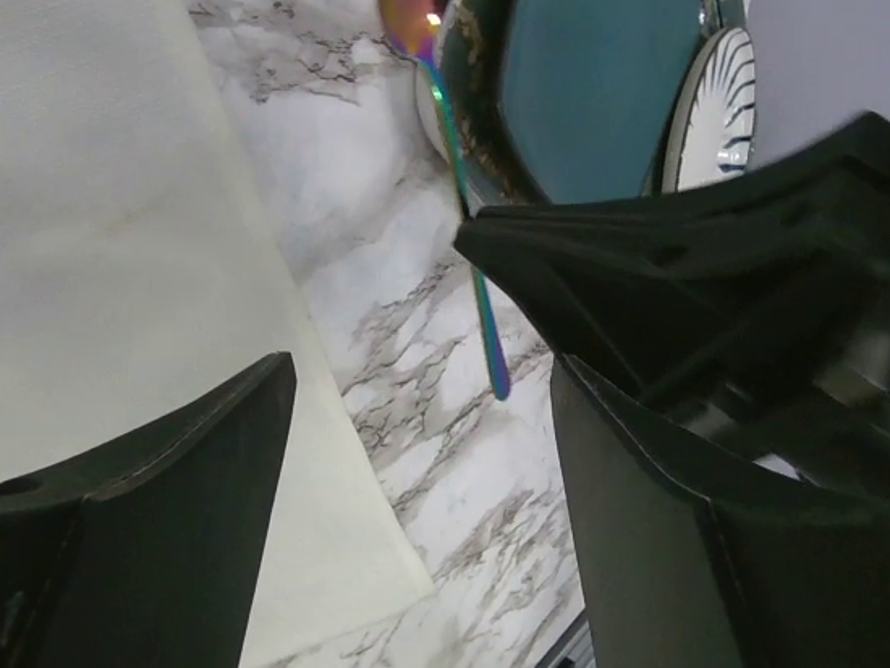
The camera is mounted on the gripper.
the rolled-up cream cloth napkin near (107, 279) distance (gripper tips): 100 mm
